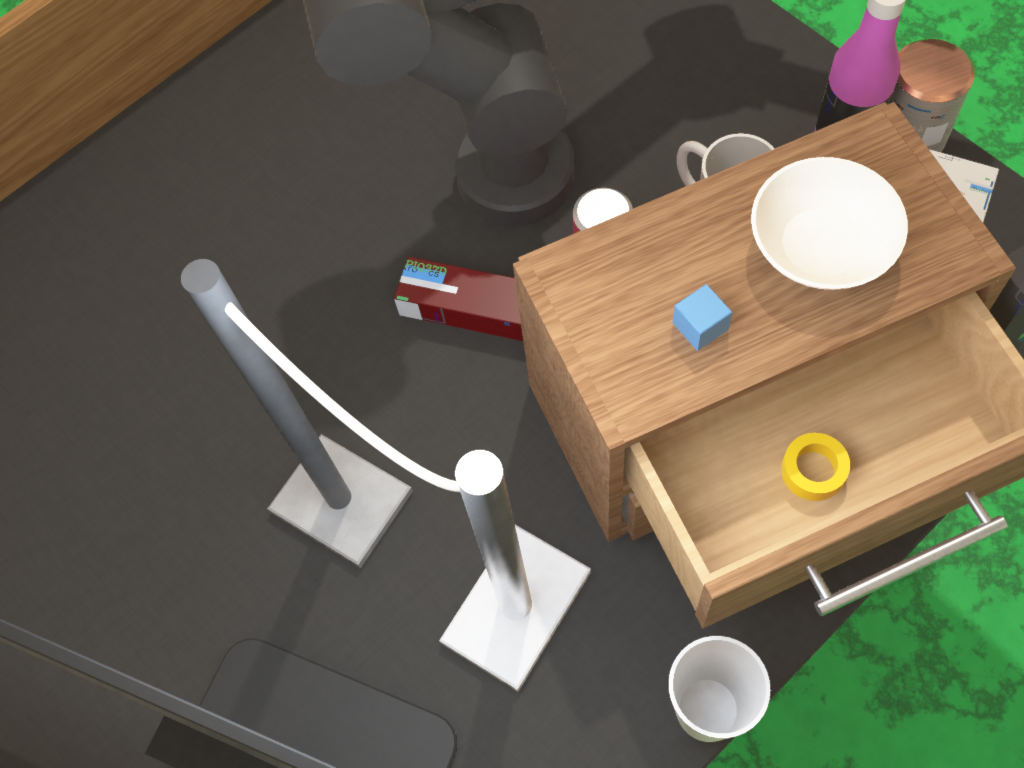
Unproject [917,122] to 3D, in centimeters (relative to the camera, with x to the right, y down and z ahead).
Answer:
(38.6, -24.9, 113.4)

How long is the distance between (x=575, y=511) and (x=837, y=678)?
28.52 inches

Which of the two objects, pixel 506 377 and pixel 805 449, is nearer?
pixel 805 449

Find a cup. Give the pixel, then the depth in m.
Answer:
(718,688), 1.000 m

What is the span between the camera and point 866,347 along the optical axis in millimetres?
987

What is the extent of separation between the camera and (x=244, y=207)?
1.235 metres

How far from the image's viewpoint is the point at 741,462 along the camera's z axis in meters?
0.954

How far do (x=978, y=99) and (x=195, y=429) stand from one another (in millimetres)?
1468

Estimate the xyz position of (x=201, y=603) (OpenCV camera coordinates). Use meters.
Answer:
(-0.277, 0.196, 1.065)

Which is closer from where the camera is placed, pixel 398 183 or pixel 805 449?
pixel 805 449

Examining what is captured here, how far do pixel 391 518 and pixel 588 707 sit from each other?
24.1 centimetres

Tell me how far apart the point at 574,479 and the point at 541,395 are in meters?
0.083

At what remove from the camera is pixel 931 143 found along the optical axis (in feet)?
3.816

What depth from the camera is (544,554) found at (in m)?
1.046

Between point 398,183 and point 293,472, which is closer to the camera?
point 293,472

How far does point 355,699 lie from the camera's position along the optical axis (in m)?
1.011

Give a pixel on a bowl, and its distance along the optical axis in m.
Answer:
(829,223), 0.912 m

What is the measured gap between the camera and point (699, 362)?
2.877 ft

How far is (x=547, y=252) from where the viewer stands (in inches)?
36.38
